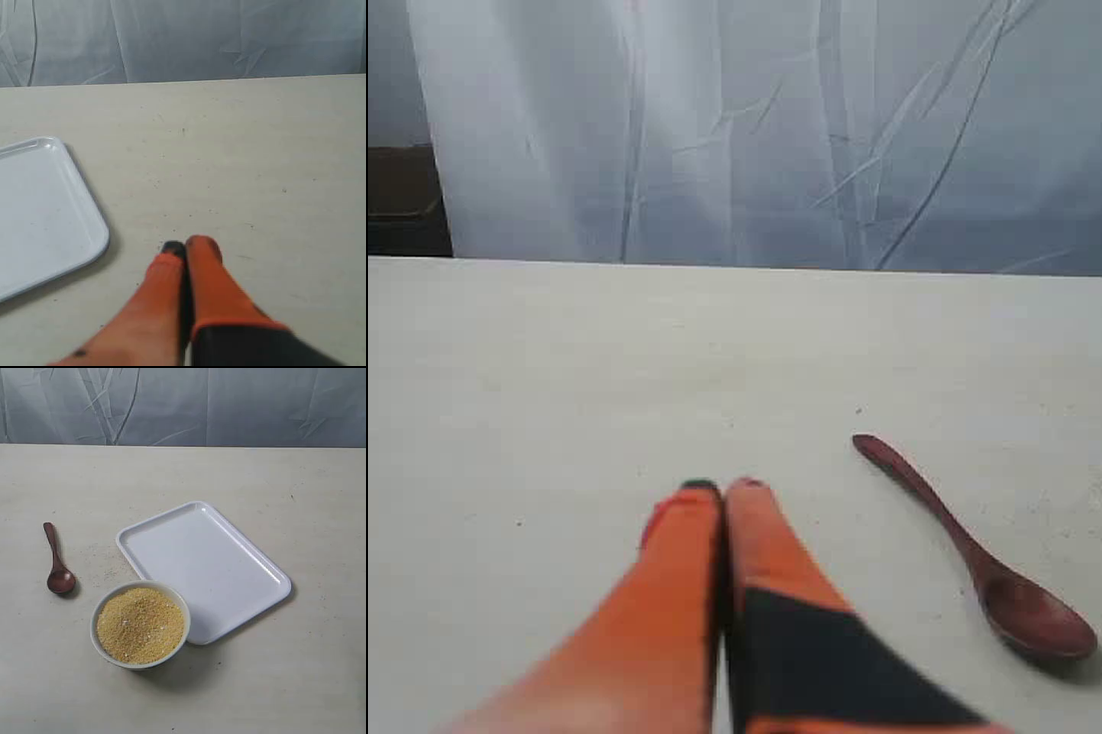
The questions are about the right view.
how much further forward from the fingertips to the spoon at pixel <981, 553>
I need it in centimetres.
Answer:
Around 20.5 cm forward.
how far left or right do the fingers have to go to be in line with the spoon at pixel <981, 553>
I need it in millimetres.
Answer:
Approximately 125 mm to the right.
